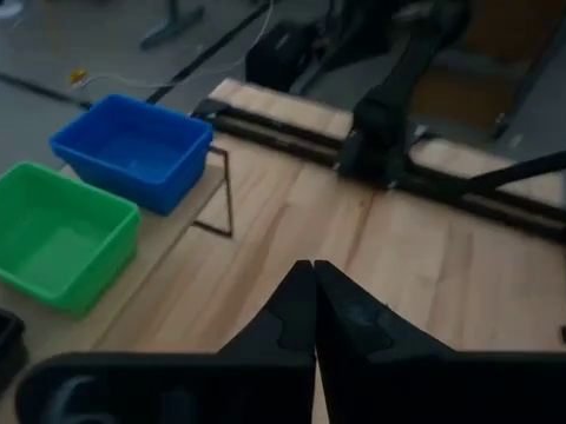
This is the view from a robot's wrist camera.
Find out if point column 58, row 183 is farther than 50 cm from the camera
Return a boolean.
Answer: False
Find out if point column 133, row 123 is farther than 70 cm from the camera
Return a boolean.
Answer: False
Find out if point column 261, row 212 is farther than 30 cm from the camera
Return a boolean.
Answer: True
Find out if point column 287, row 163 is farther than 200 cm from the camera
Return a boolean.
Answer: False
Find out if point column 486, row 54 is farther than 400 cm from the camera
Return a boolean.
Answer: False
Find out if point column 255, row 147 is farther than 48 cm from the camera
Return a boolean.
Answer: True
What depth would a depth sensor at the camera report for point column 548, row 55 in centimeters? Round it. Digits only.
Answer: 192
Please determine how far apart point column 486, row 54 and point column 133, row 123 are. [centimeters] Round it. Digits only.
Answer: 211
